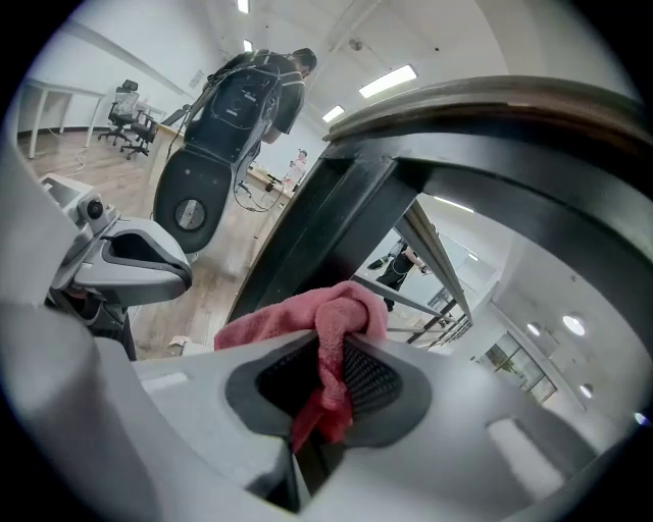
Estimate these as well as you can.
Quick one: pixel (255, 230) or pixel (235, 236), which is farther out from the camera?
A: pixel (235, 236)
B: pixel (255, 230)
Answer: B
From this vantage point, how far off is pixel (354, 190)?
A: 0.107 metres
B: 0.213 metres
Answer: A
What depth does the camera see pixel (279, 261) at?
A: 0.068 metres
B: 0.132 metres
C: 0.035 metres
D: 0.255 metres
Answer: D
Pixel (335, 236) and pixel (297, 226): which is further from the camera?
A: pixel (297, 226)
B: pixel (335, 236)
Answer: A
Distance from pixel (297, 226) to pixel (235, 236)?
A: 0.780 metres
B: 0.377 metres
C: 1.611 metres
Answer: C
